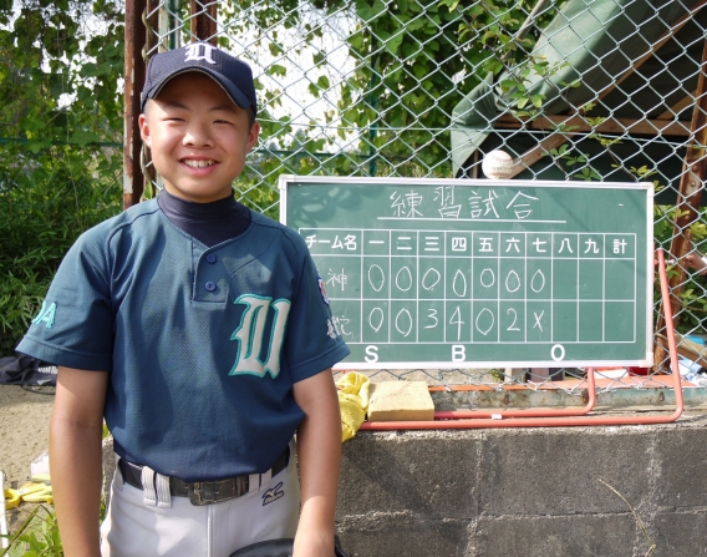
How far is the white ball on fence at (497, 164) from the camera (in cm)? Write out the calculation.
Opposite edges: (482, 164), (513, 164)
Physical size ≈ 12.2 cm
Apparent size = 513 - 482 = 31 px
Focal length ≈ 670 px
Distance from the camera = focal length * physical size / apparent size = 670 * 12.2 / 31 = 263.7 cm
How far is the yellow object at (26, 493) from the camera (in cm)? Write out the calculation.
Opposite edges: (4, 497), (52, 491)
Physical size ≈ 20.6 cm
Apparent size = sqrt((52 - 4)^2 + (497 - 491)^2) = 48 px
Distance from the camera = focal length * physical size / apparent size = 670 * 20.6 / 48 = 287.5 cm
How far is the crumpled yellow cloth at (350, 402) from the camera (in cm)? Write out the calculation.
Opposite edges: (347, 372), (354, 436)
Physical size ≈ 22.6 cm
Apparent size = sqrt((354 - 347)^2 + (436 - 372)^2) = 64 px
Distance from the camera = focal length * physical size / apparent size = 670 * 22.6 / 64 = 236.6 cm
